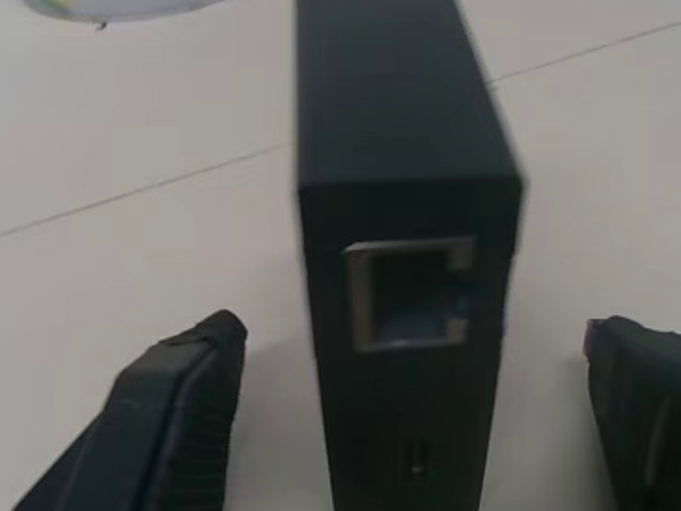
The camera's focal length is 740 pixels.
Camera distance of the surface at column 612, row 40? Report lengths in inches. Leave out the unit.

8

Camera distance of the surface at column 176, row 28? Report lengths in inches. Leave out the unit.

9

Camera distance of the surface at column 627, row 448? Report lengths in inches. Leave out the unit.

3

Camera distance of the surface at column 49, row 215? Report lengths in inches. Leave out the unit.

6

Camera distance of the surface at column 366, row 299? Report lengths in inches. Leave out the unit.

3

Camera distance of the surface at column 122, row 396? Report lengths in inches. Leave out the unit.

3

